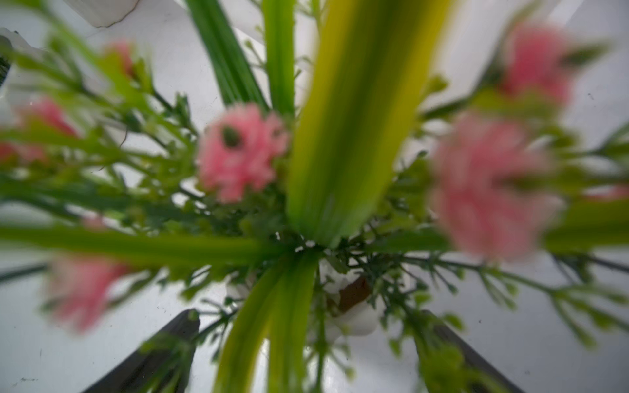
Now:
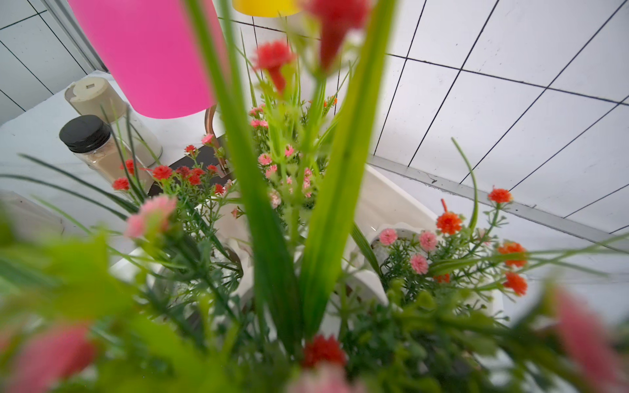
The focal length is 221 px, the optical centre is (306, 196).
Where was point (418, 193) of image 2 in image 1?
out of view
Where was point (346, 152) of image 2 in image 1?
moved
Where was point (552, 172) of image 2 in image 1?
out of view
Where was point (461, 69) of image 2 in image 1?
out of view
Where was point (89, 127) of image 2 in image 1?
out of view
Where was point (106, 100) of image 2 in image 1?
out of view
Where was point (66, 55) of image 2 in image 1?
out of view
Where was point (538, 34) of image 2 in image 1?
out of view
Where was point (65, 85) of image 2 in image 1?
out of view
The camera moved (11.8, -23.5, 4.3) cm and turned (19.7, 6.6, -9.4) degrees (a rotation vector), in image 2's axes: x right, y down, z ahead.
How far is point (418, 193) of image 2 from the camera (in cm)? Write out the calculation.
Match in image 1: out of view, so can't triangulate
Depth by eye ≈ 31.6 cm
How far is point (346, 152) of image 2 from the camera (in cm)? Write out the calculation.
Match in image 1: it moved, so can't triangulate
Depth by eye ≈ 5.1 cm
